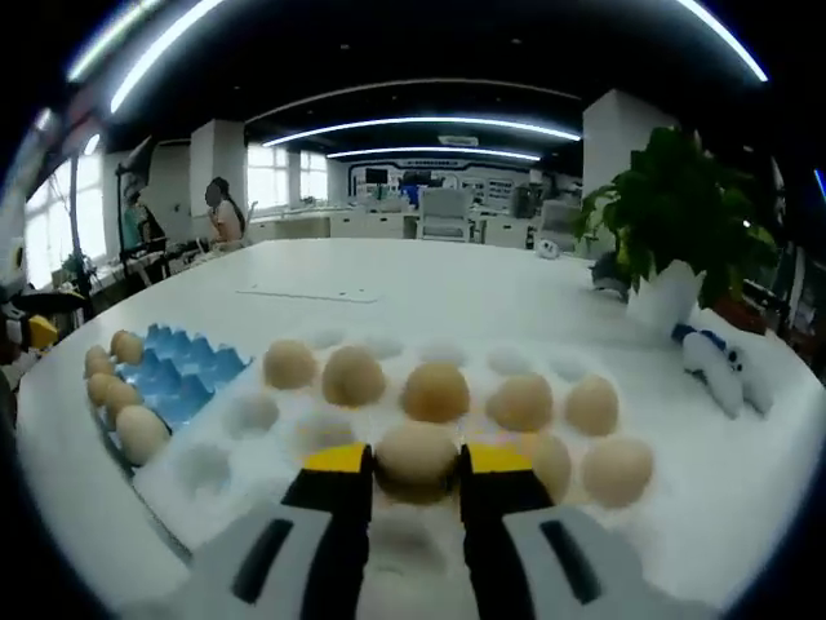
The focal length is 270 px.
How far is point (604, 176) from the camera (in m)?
2.155
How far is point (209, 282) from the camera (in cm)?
50.4
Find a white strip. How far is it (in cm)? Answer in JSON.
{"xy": [396, 149], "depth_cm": 540.5}
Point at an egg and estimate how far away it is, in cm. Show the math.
Pixel: (436, 394)
Opposite edges: (403, 392), (469, 392)
Apparent size = 469 - 403 = 66 px
Physical size: about 3.8 cm
Distance from the camera = focal length * physical size / apparent size = 270 * 3.8 / 66 = 15.5 cm
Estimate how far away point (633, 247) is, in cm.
28.1
